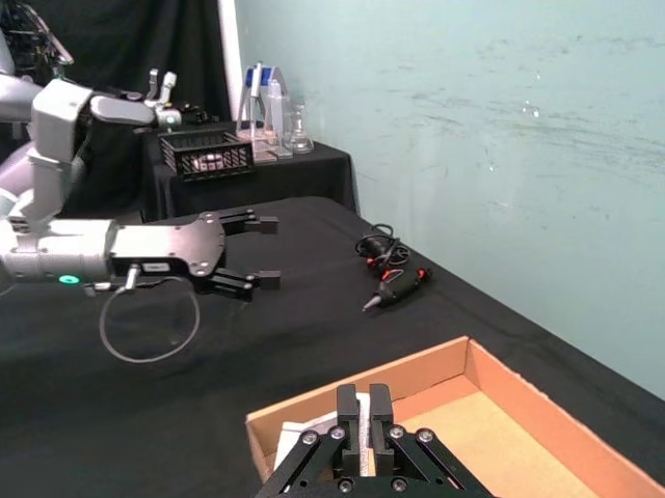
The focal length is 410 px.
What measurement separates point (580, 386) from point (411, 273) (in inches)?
8.47

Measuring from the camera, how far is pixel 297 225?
0.736 m

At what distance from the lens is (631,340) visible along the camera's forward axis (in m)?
0.633

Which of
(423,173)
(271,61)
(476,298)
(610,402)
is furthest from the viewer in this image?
(271,61)

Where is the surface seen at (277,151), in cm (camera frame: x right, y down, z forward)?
(-17.8, -32.7, 136.1)

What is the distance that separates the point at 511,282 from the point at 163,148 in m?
1.038

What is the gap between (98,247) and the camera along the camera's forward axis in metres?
0.347

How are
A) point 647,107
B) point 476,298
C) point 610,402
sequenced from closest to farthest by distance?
point 610,402, point 476,298, point 647,107

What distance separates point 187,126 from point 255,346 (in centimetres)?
115.6

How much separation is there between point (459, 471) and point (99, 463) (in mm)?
295

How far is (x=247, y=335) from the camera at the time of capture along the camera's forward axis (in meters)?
0.440

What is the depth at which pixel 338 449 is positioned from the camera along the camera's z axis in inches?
5.01

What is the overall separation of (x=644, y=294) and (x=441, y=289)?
0.335 metres

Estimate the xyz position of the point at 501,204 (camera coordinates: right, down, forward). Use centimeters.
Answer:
(33.9, -9.0, 81.5)

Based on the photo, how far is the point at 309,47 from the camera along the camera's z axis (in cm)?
149.3

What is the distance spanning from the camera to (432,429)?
1.055ft

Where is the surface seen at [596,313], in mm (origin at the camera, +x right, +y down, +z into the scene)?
(442, 107, 675)

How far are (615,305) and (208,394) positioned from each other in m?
0.630

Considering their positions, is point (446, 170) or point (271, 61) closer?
point (446, 170)

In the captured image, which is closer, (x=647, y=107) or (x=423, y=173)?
(x=647, y=107)

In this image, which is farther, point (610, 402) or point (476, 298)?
point (476, 298)

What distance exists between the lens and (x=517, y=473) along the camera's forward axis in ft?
0.937

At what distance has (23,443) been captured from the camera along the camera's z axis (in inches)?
12.55
